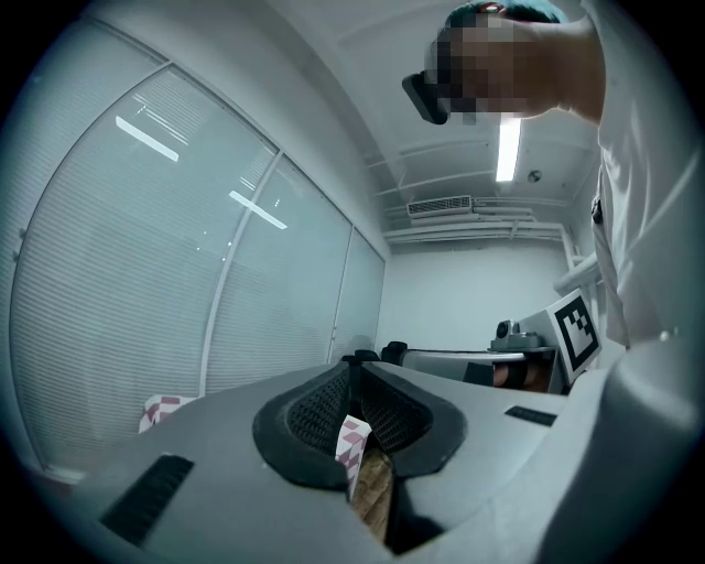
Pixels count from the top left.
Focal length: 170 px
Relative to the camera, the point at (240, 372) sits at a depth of 787 millimetres.
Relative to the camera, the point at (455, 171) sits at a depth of 1881 millimetres.
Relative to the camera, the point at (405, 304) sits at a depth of 2463 millimetres.
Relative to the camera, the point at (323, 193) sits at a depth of 1408 millimetres.
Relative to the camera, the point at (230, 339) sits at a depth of 764 millimetres.
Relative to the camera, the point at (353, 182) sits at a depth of 1819 millimetres.
